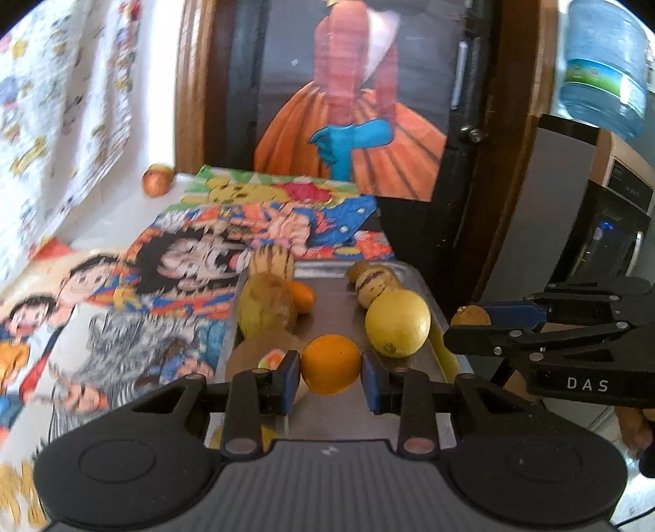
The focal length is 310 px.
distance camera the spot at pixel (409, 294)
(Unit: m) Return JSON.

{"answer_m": 0.246}

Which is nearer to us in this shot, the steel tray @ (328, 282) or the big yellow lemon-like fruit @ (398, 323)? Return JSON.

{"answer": "big yellow lemon-like fruit"}

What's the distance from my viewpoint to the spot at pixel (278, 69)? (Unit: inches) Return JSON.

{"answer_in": 27.1}

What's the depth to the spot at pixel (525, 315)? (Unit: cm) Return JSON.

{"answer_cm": 16.7}

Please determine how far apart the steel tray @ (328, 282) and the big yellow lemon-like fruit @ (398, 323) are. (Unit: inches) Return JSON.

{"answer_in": 4.9}

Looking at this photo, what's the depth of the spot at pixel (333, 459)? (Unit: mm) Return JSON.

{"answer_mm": 55}

